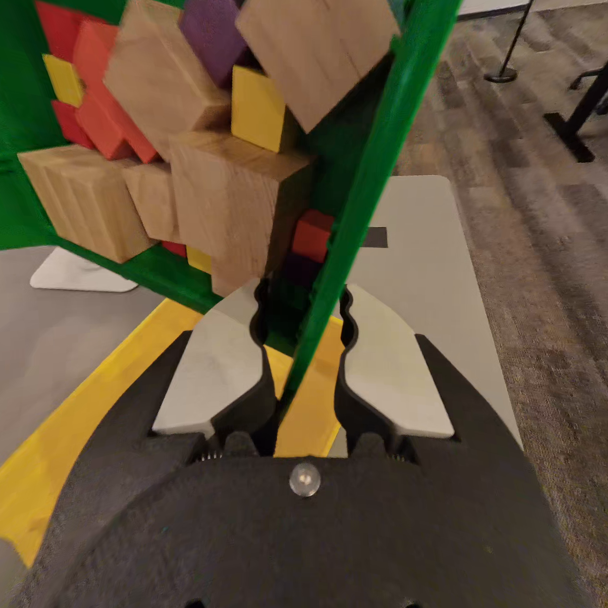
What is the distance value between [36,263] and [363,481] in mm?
684

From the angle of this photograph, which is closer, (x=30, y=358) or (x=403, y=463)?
(x=403, y=463)

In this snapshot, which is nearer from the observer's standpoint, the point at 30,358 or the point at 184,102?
the point at 184,102

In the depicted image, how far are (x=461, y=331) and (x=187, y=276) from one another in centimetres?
31.7

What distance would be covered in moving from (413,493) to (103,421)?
0.233 ft

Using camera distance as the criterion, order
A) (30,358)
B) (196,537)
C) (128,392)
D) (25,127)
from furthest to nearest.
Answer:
(30,358), (25,127), (128,392), (196,537)

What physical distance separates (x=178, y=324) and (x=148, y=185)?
190 millimetres

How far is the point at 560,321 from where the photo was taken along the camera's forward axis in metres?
1.012

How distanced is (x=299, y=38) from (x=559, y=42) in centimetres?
415.2

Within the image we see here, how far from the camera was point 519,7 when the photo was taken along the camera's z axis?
2.904 meters

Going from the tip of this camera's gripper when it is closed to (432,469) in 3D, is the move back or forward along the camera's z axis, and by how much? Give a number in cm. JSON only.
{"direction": "back", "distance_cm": 8.9}

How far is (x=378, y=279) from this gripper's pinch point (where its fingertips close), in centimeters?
26.1

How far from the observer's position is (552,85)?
6.615ft

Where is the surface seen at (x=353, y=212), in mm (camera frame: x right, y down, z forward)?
(13, -24, 67)

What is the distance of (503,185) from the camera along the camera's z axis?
57.68 inches

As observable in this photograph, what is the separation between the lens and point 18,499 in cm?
20.8

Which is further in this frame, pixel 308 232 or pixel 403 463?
pixel 308 232

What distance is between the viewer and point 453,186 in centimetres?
150.3

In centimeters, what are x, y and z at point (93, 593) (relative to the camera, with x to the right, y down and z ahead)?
(-3.0, 4.2, 3.7)

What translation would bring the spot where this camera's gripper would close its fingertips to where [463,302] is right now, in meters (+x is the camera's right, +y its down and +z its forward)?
(0.212, 0.008, 0.196)

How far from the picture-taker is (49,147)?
0.152 meters

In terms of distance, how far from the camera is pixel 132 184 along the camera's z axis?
0.449 feet

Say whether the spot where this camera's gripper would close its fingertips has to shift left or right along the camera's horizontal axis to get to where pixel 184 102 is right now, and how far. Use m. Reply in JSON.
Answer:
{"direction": "left", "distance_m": 0.049}

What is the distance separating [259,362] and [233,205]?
0.070m

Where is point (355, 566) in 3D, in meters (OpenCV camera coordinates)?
(0.008, 0.041, 0.040)

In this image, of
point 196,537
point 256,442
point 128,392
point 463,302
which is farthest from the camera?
point 463,302

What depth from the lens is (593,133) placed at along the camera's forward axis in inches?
63.99
